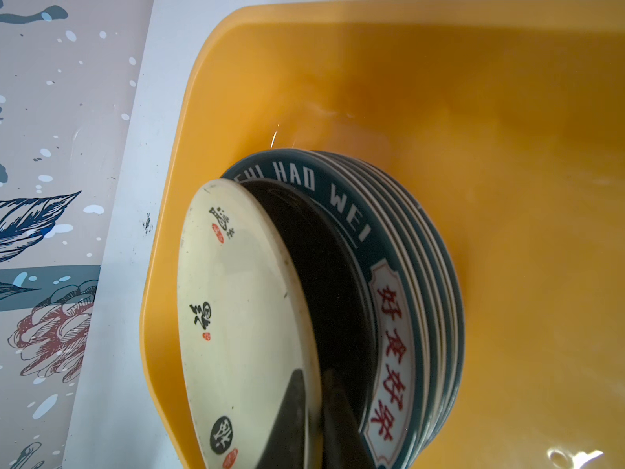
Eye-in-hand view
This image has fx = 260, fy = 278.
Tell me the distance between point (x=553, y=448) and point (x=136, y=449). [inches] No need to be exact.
20
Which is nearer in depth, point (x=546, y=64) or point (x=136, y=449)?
point (x=546, y=64)
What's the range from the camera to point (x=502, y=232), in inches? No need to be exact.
5
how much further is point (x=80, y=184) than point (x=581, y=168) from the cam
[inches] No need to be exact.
13
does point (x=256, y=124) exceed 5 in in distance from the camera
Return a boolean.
True
